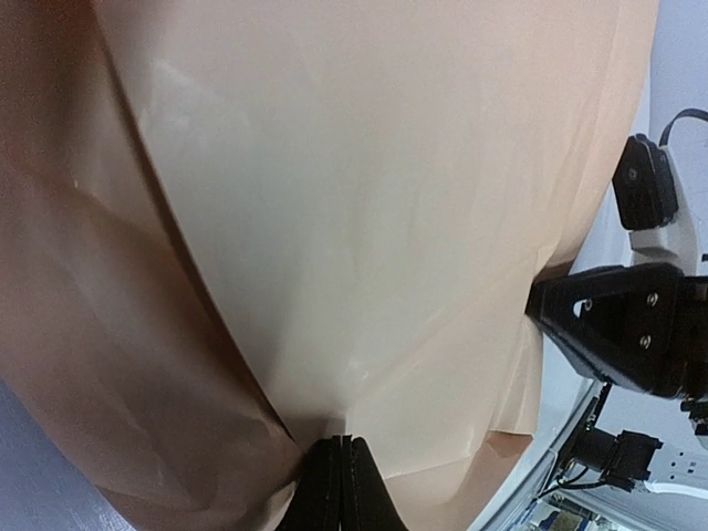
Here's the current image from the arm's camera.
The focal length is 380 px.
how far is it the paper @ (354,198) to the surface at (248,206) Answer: Around 30 mm, point to point.
